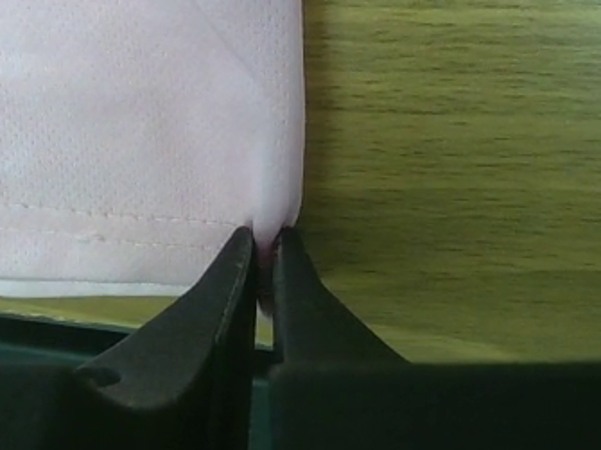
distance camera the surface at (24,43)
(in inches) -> 5.2
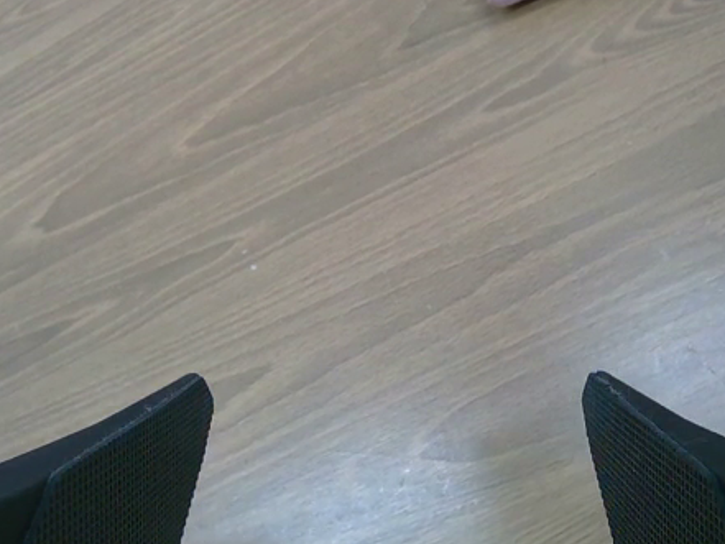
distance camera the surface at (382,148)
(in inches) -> 13.0
